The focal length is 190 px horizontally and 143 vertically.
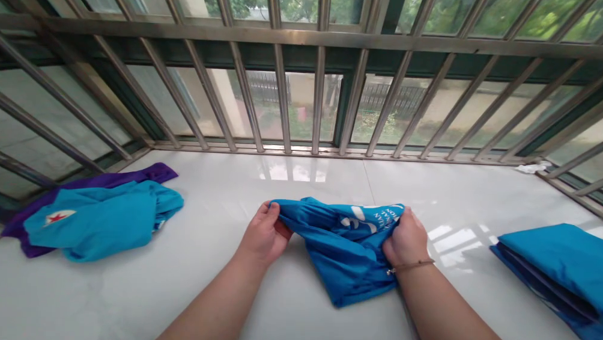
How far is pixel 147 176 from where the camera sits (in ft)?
1.897

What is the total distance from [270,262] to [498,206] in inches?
37.89

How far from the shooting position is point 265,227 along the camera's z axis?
0.346 meters

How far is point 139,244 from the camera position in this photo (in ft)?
1.352

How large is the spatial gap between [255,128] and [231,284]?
20.86 inches

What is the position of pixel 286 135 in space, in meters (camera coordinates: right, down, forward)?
(-0.048, -0.154, 0.634)

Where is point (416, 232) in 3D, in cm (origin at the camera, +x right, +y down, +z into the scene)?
(20.9, 14.9, 31.8)

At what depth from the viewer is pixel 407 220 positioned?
34.2 cm

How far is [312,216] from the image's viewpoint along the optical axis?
0.363m

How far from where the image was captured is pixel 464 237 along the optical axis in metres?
0.917

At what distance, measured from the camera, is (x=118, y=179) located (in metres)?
0.540

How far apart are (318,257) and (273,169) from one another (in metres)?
0.531

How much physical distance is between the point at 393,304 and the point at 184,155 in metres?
0.806

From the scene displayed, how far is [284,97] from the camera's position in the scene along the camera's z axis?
0.518 metres

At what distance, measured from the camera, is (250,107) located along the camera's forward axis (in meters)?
0.579

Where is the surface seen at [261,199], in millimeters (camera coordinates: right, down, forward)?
(-127, 124, 615)
